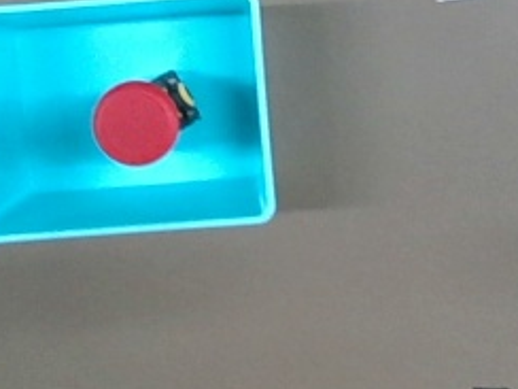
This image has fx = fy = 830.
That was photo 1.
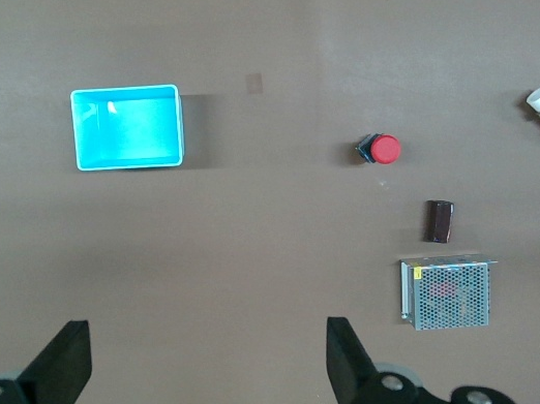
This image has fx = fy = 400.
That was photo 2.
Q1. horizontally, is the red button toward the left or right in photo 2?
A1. right

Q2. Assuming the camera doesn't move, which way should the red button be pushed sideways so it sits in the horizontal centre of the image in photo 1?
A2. right

